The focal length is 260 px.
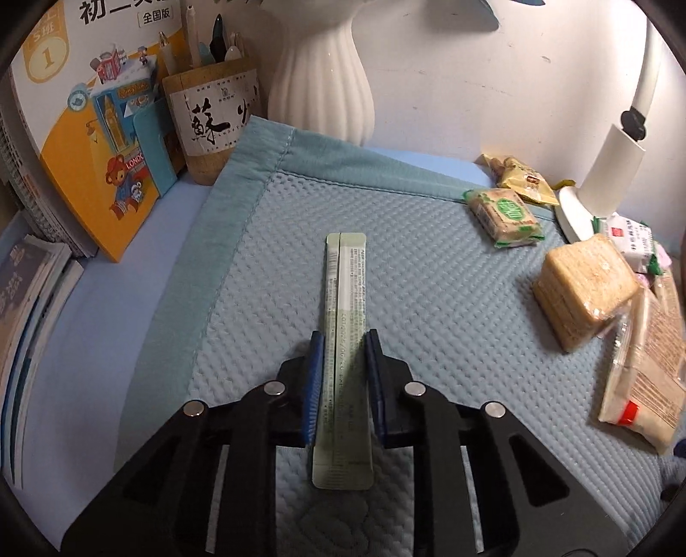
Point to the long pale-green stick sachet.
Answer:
(344, 300)

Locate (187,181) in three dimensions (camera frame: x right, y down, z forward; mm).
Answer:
(-173, -105, 246)

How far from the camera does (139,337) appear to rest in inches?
5.29

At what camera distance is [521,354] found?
118 millimetres

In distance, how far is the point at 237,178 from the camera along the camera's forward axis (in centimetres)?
17.1

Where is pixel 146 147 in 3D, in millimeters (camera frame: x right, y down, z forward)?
(-192, -126, 183)

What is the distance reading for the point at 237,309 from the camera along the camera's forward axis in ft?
0.442

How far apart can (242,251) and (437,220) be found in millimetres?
134

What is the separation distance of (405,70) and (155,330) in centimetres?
29.6

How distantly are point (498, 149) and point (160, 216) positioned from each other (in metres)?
0.368

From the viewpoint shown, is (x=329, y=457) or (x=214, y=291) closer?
(x=329, y=457)

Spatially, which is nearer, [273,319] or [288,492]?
[288,492]

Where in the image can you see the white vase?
(322, 69)

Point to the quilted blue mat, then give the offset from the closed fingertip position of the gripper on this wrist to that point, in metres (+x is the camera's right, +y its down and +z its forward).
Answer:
[428, 309], offset (0.047, -0.016, 0.006)

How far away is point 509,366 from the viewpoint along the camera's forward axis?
0.114 m

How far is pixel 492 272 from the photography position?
0.497ft

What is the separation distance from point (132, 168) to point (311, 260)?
0.201 m

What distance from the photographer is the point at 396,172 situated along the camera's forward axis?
0.199 meters

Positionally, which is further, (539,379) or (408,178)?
(408,178)

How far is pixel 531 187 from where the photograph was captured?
0.620 feet
